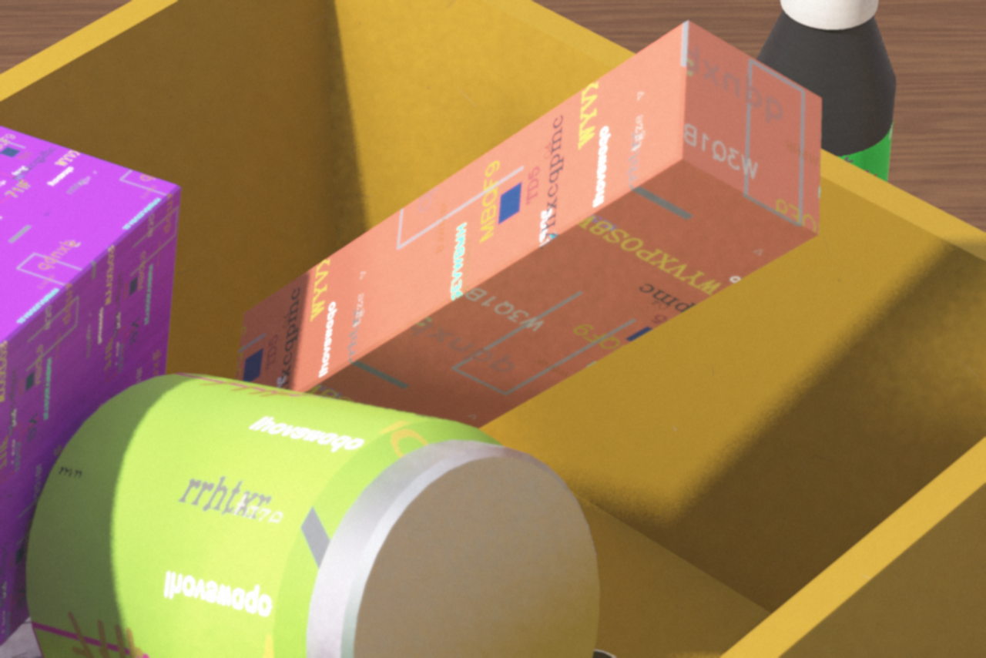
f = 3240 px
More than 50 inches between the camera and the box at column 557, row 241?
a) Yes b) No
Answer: b)
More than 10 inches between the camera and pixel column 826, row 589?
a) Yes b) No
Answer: a)
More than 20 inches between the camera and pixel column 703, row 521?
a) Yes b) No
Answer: a)
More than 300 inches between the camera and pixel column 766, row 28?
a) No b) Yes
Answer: a)
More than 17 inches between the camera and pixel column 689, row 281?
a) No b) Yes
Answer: b)
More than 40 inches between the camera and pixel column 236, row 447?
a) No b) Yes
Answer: a)
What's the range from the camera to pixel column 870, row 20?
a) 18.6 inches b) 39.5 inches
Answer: b)
